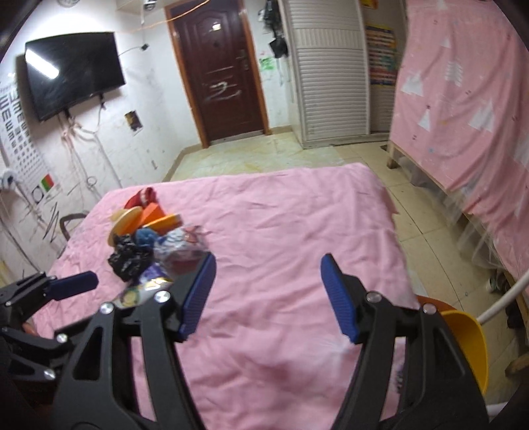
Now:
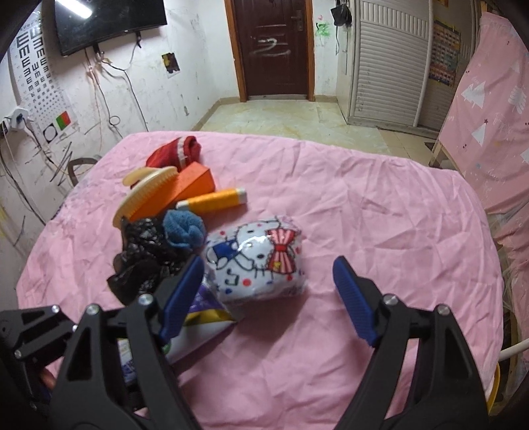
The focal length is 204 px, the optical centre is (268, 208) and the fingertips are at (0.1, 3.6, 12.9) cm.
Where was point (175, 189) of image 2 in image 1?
[141, 219]
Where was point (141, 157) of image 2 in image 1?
[120, 206]
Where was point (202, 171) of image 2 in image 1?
[155, 206]
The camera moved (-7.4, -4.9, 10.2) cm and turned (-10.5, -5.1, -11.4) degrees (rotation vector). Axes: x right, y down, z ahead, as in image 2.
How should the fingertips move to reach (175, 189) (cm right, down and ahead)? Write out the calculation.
Match in image 1: (141, 219)
Lens distortion: large, but it has little effect on this depth
Without the rotation = (141, 219) rotated by (10.5, 5.1, 11.4) degrees = (167, 159)
Parallax in y = 159 - 189 = -30 px
Pixels from centre = 159 - 208 = -49 px
Depth = (focal length * move down - pixels from centre * move ahead) / parallax = (204 * (-4.9) - (-49) * 10.2) / (-30) = (-999.6 - (-499.8)) / (-30) = -499.8 / (-30) = 16.7 cm
Right of the camera ~ -8.2 cm
Down from the camera ~ -1.7 cm
Offset = (right, down, depth) - fingertips = (-8.2, -1.7, 16.7) - (0.1, 3.6, 12.9) = (-8.3, -5.3, 3.8) cm
Between the fingers? no
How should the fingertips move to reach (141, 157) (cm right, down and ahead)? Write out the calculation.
Match in image 1: (120, 206)
Lens distortion: large, but it has little effect on this depth
Without the rotation = (120, 206) rotated by (10.5, 5.1, 11.4) degrees = (149, 143)
Parallax in y = 143 - 157 = -14 px
Pixels from centre = 143 - 208 = -65 px
Depth = (focal length * move down - pixels from centre * move ahead) / parallax = (204 * (-4.9) - (-65) * 10.2) / (-14) = (-999.6 - (-663)) / (-14) = -336.6 / (-14) = 24.0 cm
Right of the camera ~ -17.7 cm
Down from the camera ~ -7.2 cm
Offset = (right, down, depth) - fingertips = (-17.7, -7.2, 24.0) - (0.1, 3.6, 12.9) = (-17.8, -10.8, 11.1) cm
Between the fingers? no
